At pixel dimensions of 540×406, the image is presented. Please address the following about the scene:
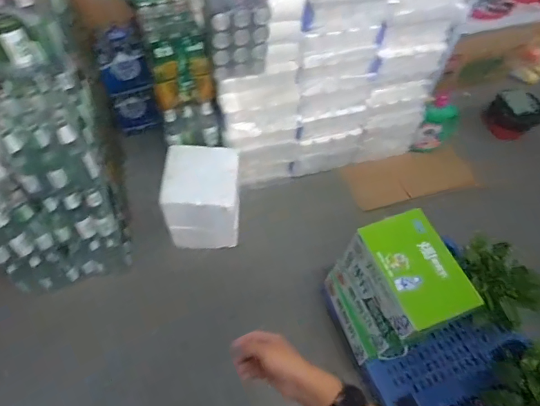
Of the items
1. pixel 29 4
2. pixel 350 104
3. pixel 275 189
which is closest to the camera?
pixel 29 4

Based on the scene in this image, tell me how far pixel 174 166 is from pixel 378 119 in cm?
95.2

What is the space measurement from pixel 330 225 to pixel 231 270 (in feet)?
1.840

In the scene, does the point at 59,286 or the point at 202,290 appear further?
the point at 202,290

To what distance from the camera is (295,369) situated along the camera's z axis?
49.7 centimetres

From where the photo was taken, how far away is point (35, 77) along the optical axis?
1.143 m

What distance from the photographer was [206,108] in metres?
1.620

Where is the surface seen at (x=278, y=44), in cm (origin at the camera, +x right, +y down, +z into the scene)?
(3.1, -55.9, 146.1)

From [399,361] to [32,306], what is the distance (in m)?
1.406

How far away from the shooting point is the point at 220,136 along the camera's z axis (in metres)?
1.722

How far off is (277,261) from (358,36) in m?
1.076

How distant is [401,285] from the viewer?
1.086 m

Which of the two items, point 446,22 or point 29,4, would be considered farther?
point 446,22

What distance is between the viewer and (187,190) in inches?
61.85

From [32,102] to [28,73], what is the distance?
3.00 inches

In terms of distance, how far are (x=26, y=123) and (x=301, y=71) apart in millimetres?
960

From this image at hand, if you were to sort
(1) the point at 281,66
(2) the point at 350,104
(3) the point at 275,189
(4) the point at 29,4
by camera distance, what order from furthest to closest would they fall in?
1. (3) the point at 275,189
2. (2) the point at 350,104
3. (1) the point at 281,66
4. (4) the point at 29,4

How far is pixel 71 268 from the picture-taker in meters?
1.577

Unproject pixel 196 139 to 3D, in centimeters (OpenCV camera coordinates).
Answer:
(-29.5, -25.4, 166.2)

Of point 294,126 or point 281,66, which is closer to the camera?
point 281,66

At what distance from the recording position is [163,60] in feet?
4.699

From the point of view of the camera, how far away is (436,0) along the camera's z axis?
1462 millimetres

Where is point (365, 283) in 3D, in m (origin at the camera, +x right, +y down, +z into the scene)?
(0.290, 0.246, 1.253)
